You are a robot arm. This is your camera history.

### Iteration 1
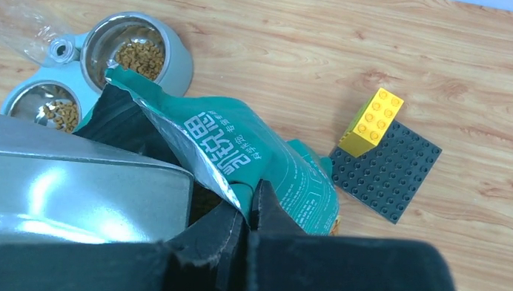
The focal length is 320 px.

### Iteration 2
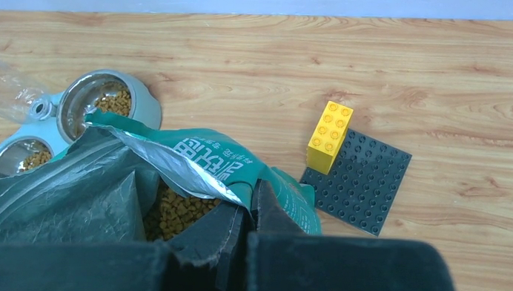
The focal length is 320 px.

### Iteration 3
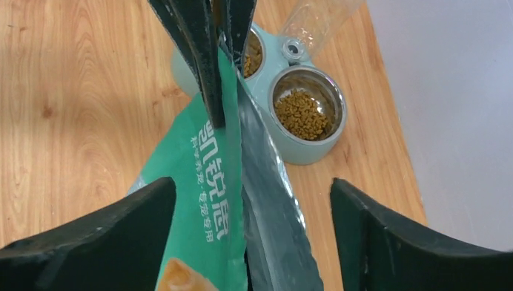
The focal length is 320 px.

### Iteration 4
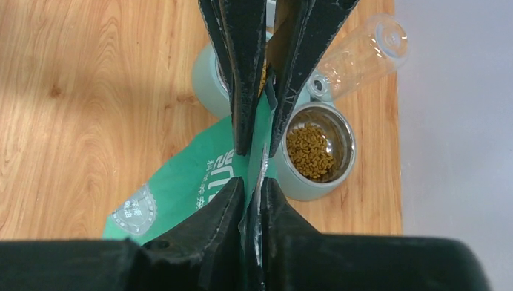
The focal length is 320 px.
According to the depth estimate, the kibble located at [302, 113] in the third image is 52.4 cm from the camera.
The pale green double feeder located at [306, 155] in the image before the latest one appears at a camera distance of 50.1 cm.
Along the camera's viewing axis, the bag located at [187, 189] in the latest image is 19.8 cm out.
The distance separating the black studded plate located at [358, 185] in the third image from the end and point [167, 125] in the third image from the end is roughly 31.8 cm.
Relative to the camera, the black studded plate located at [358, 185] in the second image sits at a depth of 44.8 cm.
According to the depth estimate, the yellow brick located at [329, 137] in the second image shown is 37.4 cm from the camera.
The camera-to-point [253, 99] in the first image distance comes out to 49.2 cm.
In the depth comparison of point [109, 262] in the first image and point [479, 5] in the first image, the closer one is point [109, 262] in the first image.
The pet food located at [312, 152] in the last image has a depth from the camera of 51.6 cm.
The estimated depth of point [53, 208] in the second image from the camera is 15.4 cm.
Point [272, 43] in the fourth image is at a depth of 13.6 cm.
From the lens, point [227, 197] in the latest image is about 11.5 cm away.
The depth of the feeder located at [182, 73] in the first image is 47.9 cm.
